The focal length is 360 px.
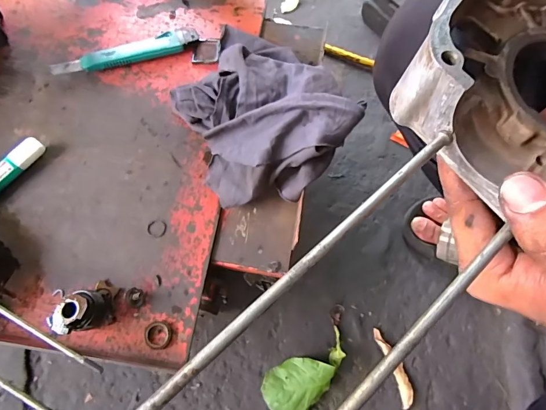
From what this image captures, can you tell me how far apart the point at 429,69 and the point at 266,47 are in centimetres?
38.8

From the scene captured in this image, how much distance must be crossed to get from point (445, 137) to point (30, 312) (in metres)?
0.416

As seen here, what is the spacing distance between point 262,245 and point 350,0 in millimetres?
634

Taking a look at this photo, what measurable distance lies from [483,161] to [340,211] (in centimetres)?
44.3

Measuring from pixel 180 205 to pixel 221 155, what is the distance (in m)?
0.075

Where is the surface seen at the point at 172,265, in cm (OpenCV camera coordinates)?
(-11.0, 6.6, 39.6)

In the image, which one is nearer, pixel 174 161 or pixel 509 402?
pixel 174 161

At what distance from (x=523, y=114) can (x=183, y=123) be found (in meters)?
0.371

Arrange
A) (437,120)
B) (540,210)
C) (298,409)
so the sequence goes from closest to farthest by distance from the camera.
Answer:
(540,210) → (437,120) → (298,409)

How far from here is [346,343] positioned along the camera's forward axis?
0.530m

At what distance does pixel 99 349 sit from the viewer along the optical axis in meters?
0.364

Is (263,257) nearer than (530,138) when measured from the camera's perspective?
No

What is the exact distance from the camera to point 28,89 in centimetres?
46.6

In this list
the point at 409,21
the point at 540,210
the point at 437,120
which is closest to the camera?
the point at 540,210

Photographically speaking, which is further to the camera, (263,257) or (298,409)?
(298,409)

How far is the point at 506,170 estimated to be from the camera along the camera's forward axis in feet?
0.553

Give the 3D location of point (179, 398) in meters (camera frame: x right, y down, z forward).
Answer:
(-0.133, 0.272, 0.511)

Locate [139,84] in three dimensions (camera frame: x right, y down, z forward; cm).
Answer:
(-17.7, -16.0, 47.9)

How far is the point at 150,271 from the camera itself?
1.286 ft

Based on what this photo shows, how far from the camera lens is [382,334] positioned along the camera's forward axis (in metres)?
0.536

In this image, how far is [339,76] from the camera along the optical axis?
0.708 meters

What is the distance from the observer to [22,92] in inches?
18.31

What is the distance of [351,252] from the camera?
1.922 ft
